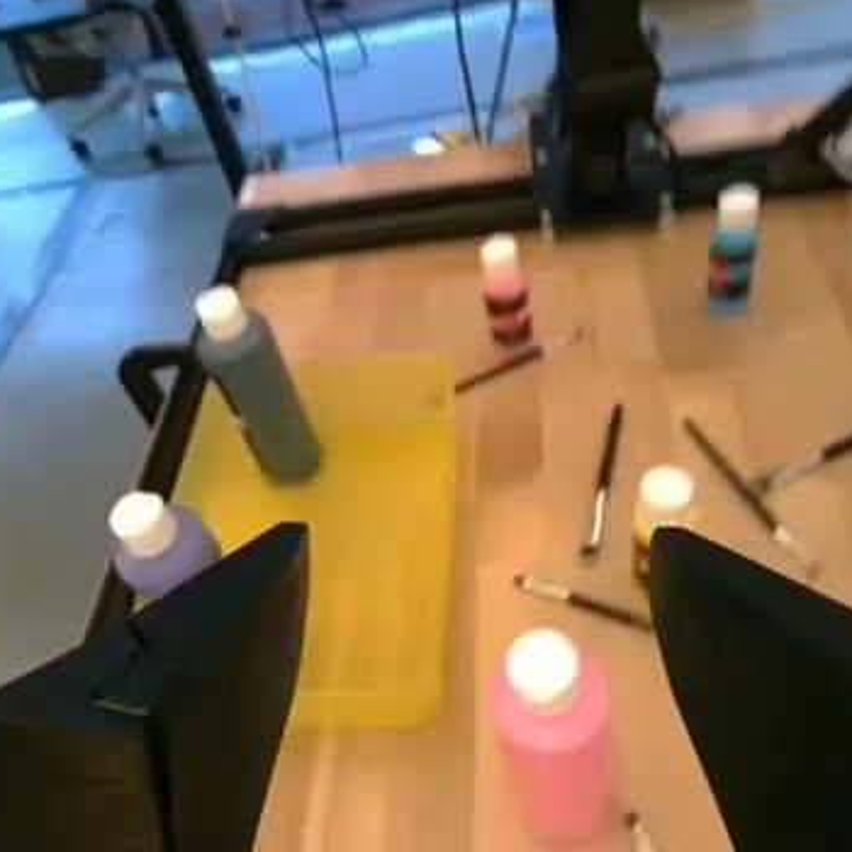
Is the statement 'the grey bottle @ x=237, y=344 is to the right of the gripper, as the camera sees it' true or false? False
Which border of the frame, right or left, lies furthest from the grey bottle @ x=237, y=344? Right
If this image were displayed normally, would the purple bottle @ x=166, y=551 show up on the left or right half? Left
